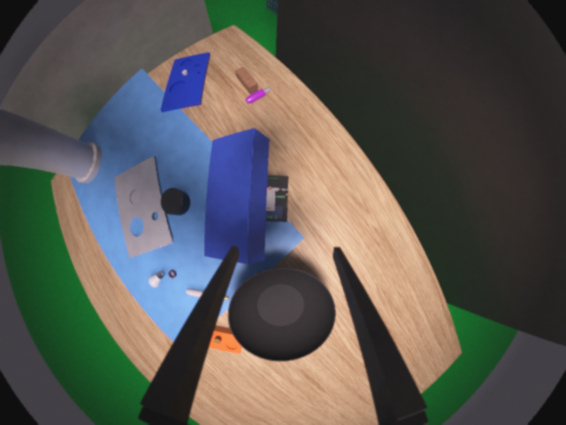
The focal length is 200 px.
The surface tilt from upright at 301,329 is 49°.
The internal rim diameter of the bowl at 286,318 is 14.3 centimeters.
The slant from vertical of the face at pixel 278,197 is 90°.
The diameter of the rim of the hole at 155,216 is 1.4 centimeters.
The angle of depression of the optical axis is 85°.
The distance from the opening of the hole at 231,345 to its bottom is 0.3 centimeters.
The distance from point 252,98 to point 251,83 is 2.9 centimeters.
